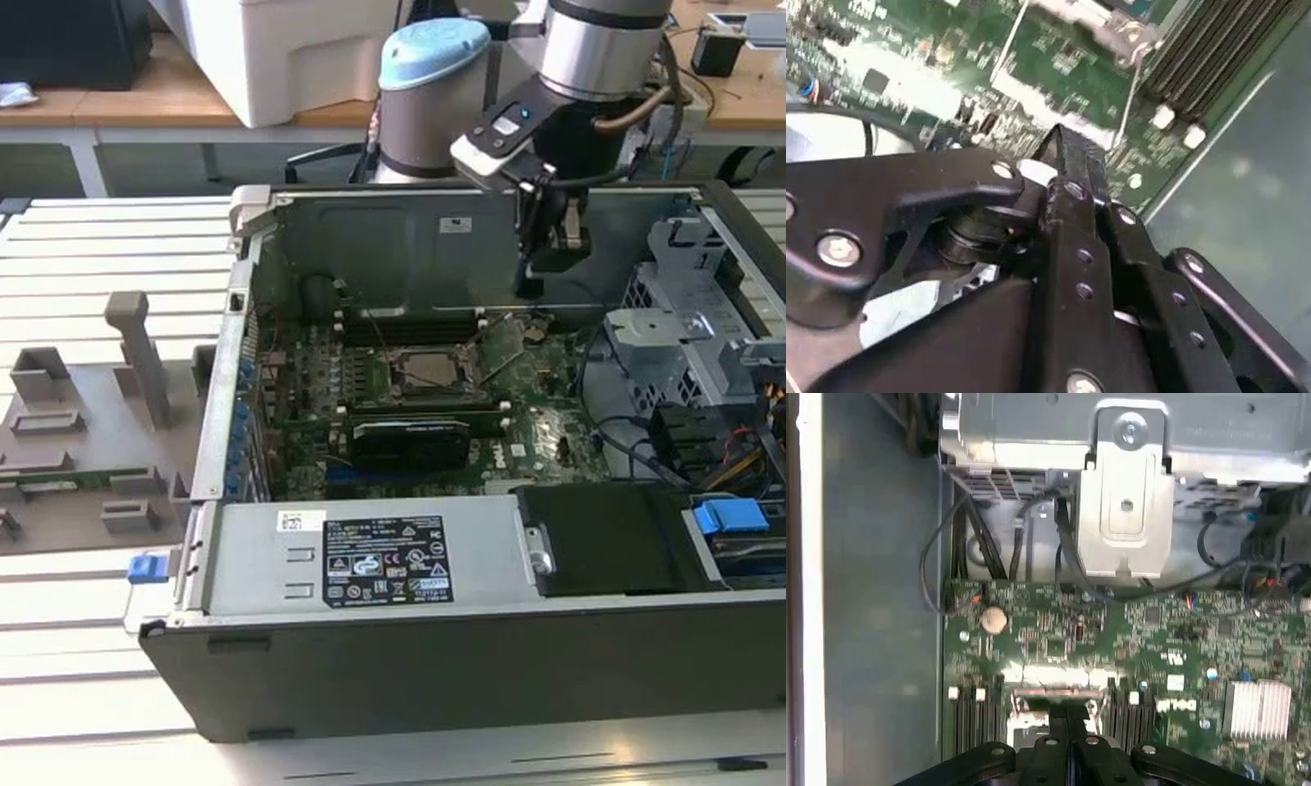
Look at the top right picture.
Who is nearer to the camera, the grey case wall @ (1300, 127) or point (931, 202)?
point (931, 202)

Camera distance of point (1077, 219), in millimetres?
approximately 116 millimetres

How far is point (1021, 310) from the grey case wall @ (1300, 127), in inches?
approximately 6.9 inches

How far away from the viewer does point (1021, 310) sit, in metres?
approximately 0.085 metres

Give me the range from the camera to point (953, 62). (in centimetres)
approximately 23.8 centimetres

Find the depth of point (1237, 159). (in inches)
approximately 9.3 inches

